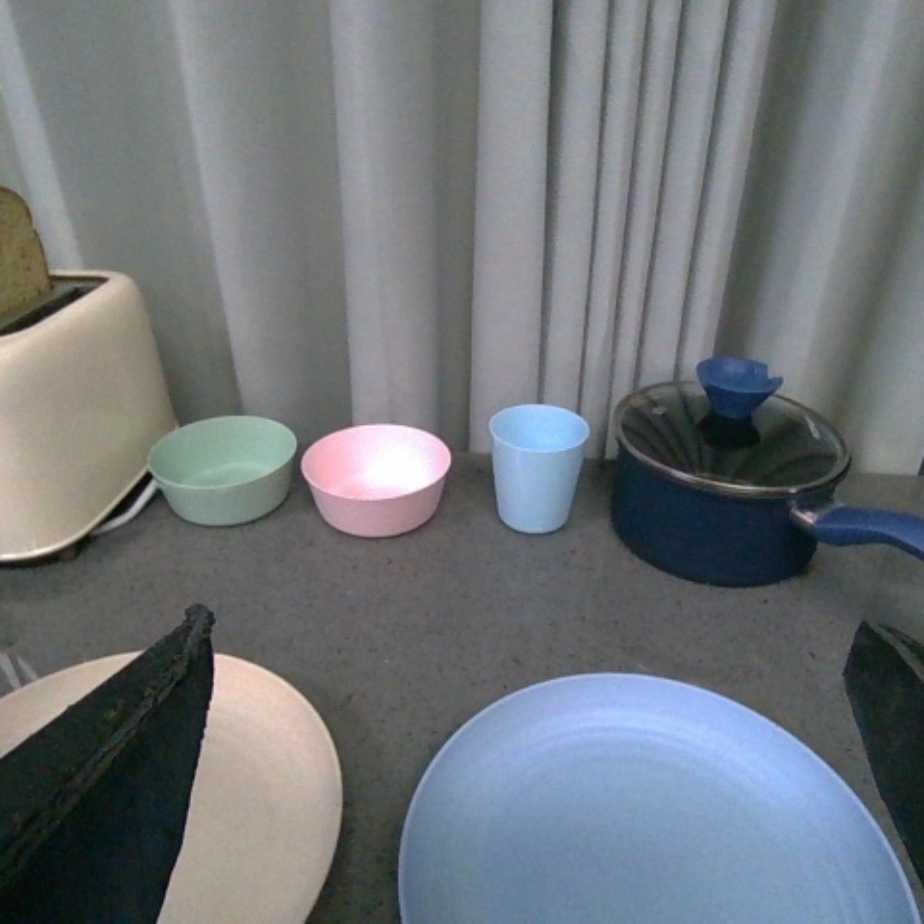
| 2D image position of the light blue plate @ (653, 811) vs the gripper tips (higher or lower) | Lower |
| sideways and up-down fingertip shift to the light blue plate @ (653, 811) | Right by 0.088 m, down by 0.270 m |
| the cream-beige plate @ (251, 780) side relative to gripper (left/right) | Left |
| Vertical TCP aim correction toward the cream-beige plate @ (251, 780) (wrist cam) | Down |
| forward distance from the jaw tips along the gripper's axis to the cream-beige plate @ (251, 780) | 0.180 m |
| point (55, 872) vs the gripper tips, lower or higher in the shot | Lower |
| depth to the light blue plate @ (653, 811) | 0.383 m |
